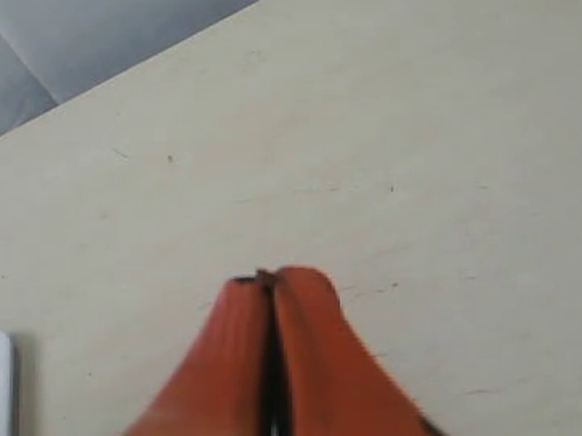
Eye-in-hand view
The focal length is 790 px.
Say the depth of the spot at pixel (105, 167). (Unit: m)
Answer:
About 0.566 m.
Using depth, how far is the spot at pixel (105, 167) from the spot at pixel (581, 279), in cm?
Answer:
About 35.0 cm.
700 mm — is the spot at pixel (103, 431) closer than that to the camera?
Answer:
Yes.
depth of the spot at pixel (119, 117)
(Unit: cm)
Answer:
About 61.2 cm.
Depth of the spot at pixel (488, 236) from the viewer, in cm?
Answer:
About 36.6 cm.
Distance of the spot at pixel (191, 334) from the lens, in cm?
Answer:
About 40.5 cm.
